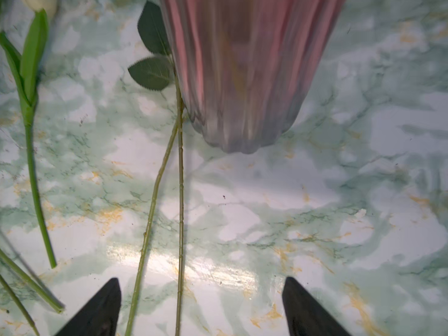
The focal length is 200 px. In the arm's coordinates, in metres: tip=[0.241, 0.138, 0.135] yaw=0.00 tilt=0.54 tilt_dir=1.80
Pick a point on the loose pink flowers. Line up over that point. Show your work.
Loose pink flowers: pixel (179, 183)
Where the gripper would land: (212, 230)
Offset right in the picture ≈ -0.035 m
Offset up in the picture ≈ 0.047 m
Picture right, in the arm's axes = (cos(yaw), sin(yaw)) = (cos(0.00), sin(0.00)) = (1.000, 0.000)
Picture up, in the arm's axes = (-sin(yaw), cos(yaw)) = (0.000, 1.000)
Move = offset right × picture right + offset up × picture up = -0.035 × (1.000, 0.000) + 0.047 × (0.000, 1.000) = (-0.035, 0.047) m
Target = tip + move = (0.241, 0.138) + (-0.035, 0.047) = (0.206, 0.185) m
Distance to move = √((-0.035)² + 0.047²) = 0.059 m
Lined up to begin with (within 0.02 m)? 0.059 ≥ 0.02, so no
